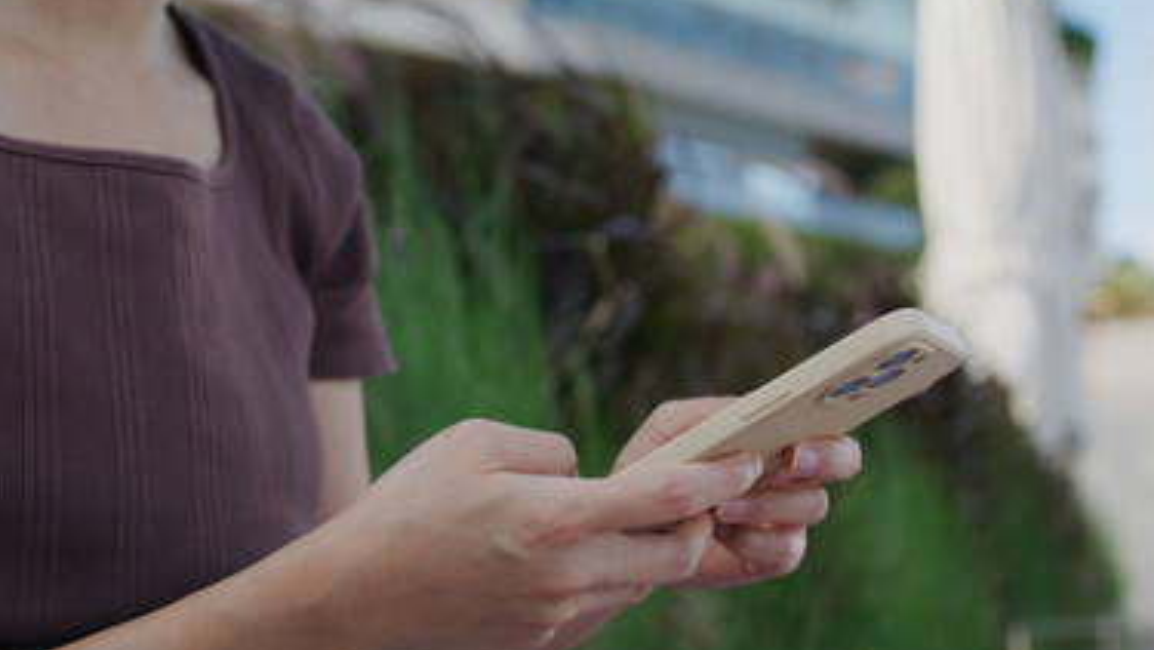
Can you tell me whether the white smartphone located at 826,392 or the spot at 173,266 is closer to the camera? Format: JSON
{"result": "white smartphone located at 826,392"}
Give me the direct distance from the spot at 66,503 to the white smartphone located at 826,392. (in m) Format: JSON
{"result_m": 0.284}
What's the z-distance of the spot at 41,63 from the camera in m? Format: JSON
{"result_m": 0.871}
The spot at 41,63 is how far from the spot at 44,50 in m? Format: JSON
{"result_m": 0.007}
From this vantage point, how far off is the spot at 66,503 in m? Format: JSON
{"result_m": 0.820}
